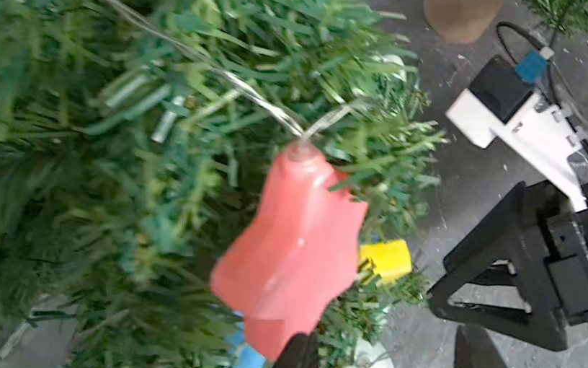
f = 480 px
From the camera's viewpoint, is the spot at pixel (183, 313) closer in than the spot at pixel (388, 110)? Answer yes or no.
no
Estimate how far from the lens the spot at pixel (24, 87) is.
approximately 141mm
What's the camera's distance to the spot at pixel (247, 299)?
approximately 132mm
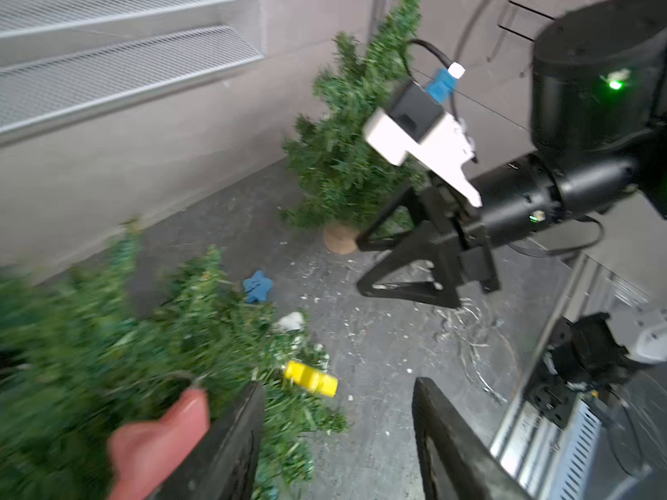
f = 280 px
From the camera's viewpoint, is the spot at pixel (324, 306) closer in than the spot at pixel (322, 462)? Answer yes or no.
no
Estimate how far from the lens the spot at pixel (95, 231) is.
approximately 561mm
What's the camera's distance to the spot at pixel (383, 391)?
approximately 469mm
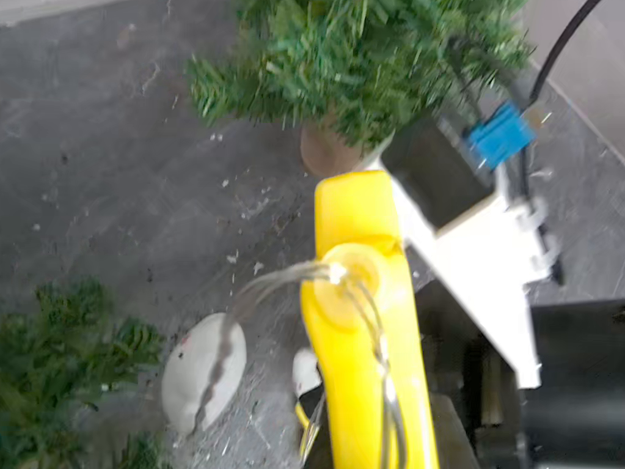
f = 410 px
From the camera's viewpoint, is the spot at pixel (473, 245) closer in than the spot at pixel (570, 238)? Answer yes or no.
yes
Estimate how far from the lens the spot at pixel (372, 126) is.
approximately 250mm
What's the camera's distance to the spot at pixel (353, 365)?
approximately 69mm
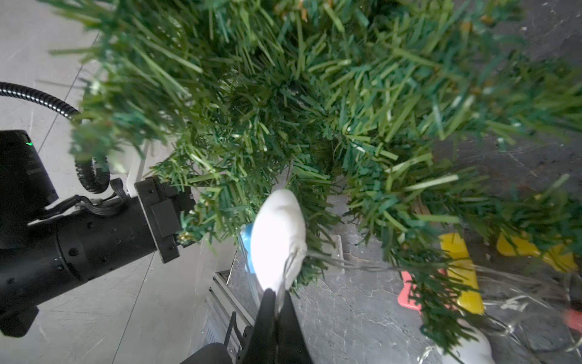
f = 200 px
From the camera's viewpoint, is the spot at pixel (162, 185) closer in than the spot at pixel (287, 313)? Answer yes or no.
no
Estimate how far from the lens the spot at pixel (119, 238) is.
approximately 160mm
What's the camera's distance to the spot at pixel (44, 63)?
approximately 374mm
